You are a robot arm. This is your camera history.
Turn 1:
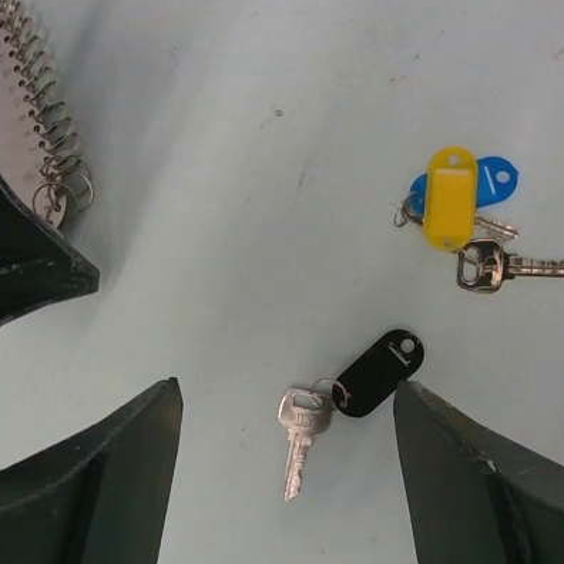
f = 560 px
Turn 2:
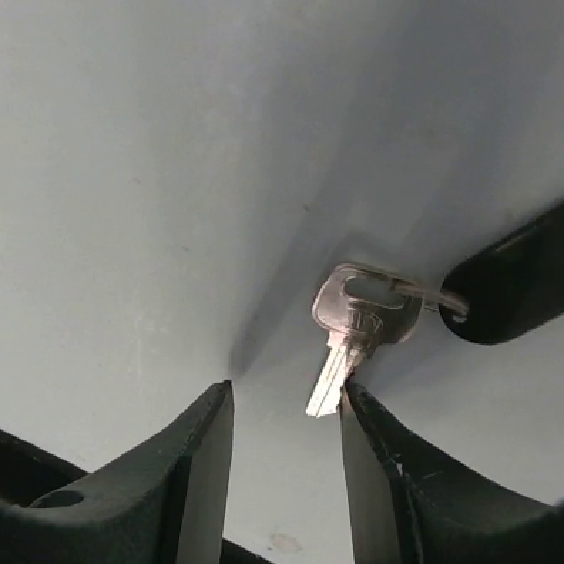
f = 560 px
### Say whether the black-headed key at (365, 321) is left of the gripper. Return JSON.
{"estimate": false}

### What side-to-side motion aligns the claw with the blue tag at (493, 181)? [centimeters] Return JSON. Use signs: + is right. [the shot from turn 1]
{"right_cm": 9.3}

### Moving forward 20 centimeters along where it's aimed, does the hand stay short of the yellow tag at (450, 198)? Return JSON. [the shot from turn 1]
{"estimate": false}

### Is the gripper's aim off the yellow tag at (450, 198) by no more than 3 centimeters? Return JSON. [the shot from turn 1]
{"estimate": false}

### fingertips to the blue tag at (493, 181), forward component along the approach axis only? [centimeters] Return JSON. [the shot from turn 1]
{"estimate_cm": 13.0}

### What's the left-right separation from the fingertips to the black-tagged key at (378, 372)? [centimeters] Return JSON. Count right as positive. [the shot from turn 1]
{"right_cm": 4.1}

